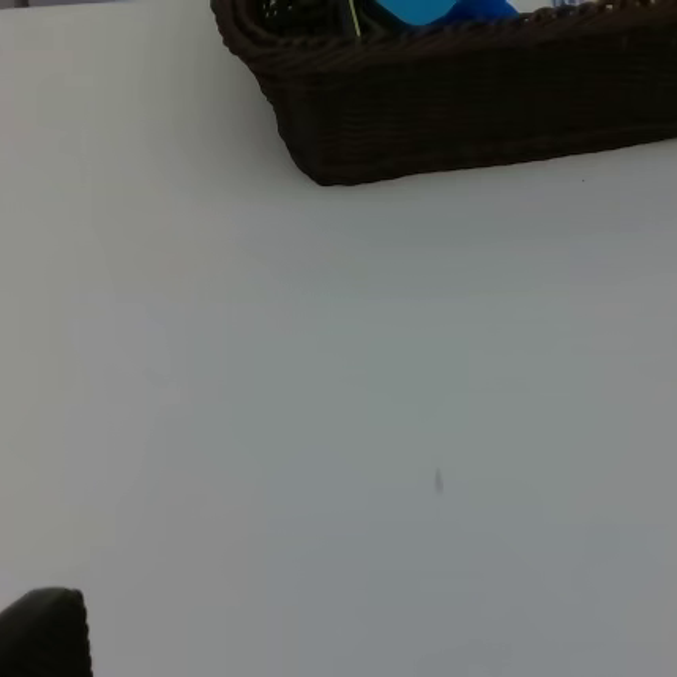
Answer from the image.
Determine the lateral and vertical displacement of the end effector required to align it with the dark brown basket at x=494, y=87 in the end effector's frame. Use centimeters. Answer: 5.8 to the right, 2.4 up
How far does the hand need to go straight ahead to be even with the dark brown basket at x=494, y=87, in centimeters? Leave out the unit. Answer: 40.0
